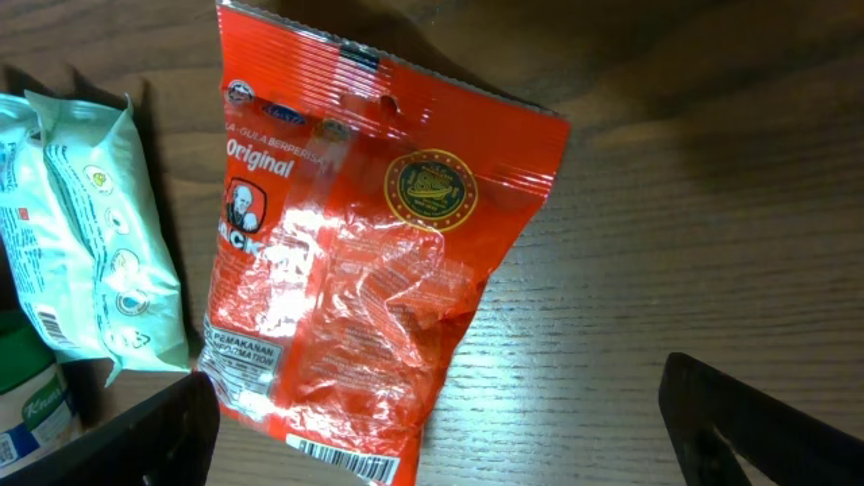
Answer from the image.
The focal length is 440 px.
With pixel columns counted from the left edge, is the green-lidded jar at (41, 424)'s column minus the centre column negative or positive?
Answer: Negative
If air were blown at the pale green packet at (97, 284) from the photo's middle outward, which way would the pale green packet at (97, 284) be pushed, right or left?
Answer: Left
To make more packing room between the gripper and the pale green packet at (97, 284), which direction should the pale green packet at (97, 284) be pushed, as seen from the camera, right or left?
Answer: Left
